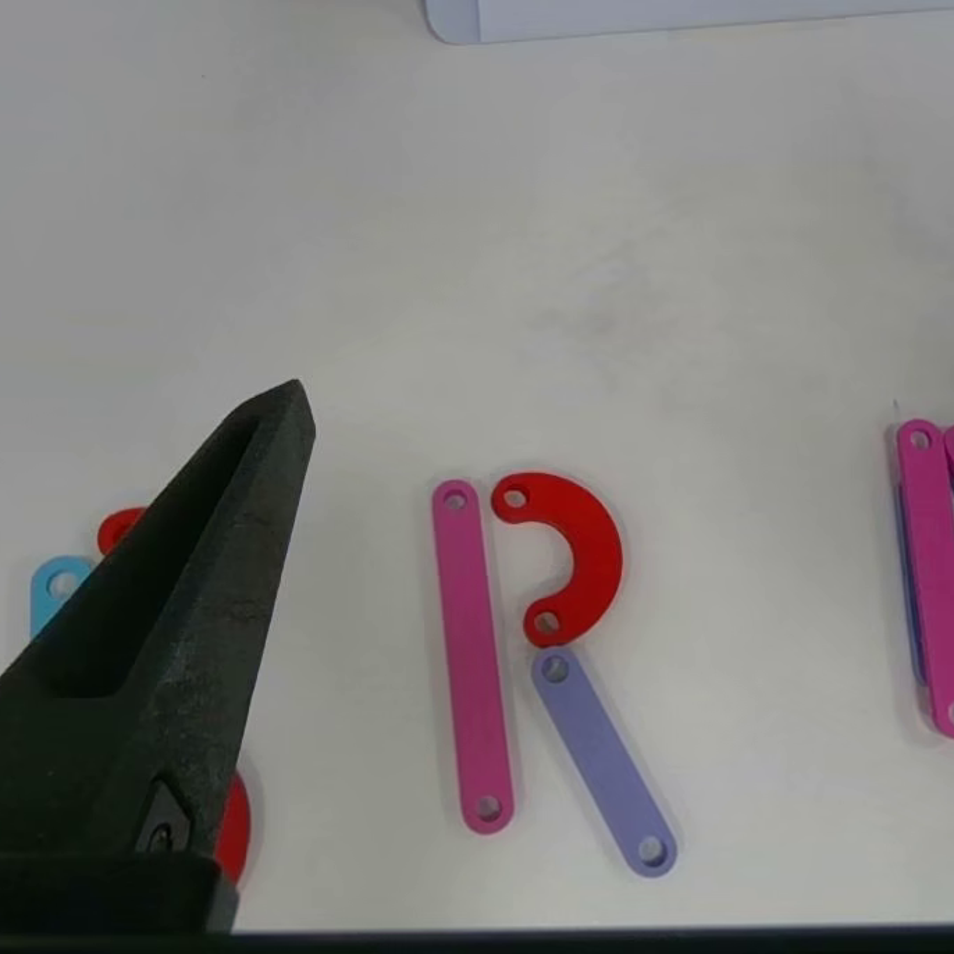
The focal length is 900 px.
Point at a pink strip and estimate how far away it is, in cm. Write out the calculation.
Location: (456, 511)
Endpoints: (453, 480), (490, 832)
Size in pixels = √((490 - 453)² + (832 - 480)²) = 354 px
Physical size ≈ 12.9 cm
Depth = focal length × physical size / size in pixels = 900 × 12.9 / 354 = 32.8 cm
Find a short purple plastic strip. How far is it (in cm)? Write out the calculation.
Location: (568, 694)
Endpoints: (545, 651), (662, 873)
Size in pixels = √((662 - 545)² + (873 - 651)²) = 251 px
Physical size ≈ 8.7 cm
Depth = focal length × physical size / size in pixels = 900 × 8.7 / 251 = 31.2 cm
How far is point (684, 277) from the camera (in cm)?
41.2
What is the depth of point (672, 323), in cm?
40.2
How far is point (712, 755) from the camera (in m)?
0.33
